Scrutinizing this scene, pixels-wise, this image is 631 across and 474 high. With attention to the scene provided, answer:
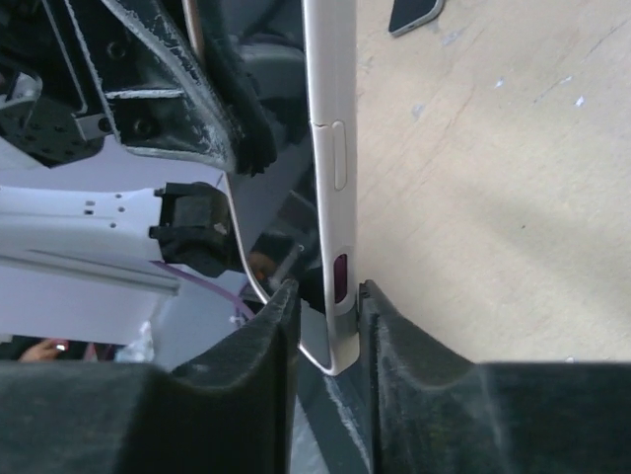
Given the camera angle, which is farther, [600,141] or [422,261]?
[422,261]

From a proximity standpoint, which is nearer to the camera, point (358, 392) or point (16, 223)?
point (358, 392)

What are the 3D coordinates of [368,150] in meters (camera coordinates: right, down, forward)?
(0.055, -0.090, 0.447)

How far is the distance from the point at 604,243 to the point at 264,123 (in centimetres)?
21.2

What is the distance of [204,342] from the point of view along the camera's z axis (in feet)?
2.158

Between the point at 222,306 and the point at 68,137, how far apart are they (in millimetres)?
391

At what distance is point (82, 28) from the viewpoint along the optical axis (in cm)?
16.3

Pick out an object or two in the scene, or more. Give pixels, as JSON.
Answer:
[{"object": "phone case", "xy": [416, 12]}]

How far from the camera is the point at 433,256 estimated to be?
0.339 metres

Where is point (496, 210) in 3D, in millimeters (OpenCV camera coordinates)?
(129, -19, 301)

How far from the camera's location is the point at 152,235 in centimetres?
42.5

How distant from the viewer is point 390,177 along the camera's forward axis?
40.6 cm

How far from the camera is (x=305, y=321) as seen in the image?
0.146 m

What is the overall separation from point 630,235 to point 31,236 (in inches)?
19.17

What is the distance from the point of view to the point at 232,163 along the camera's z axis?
0.136m

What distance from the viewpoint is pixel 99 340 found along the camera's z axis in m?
0.974

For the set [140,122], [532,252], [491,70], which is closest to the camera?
[140,122]

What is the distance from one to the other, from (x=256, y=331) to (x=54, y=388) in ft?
0.209
